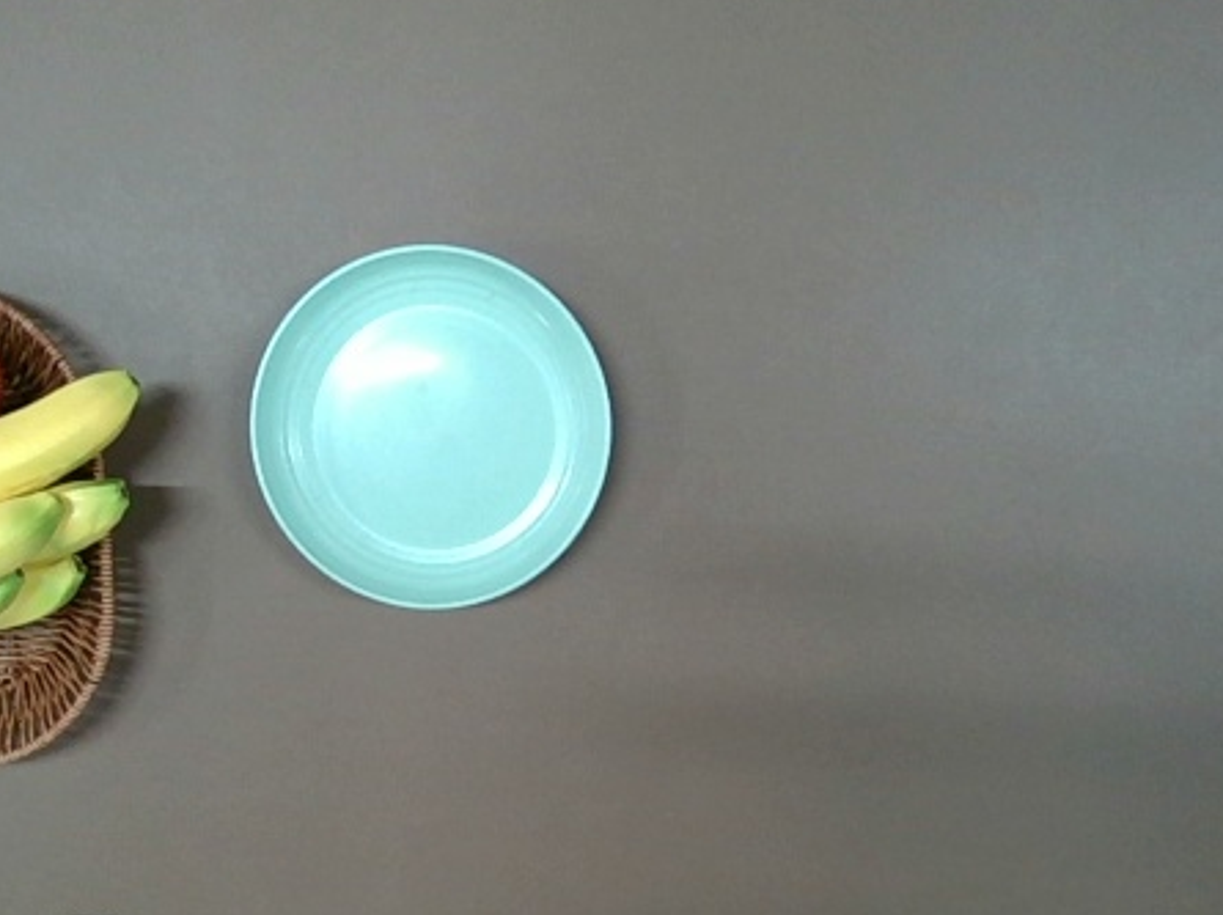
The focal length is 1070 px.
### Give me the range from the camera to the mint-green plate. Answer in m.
0.599 m

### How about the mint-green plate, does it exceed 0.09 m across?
Yep

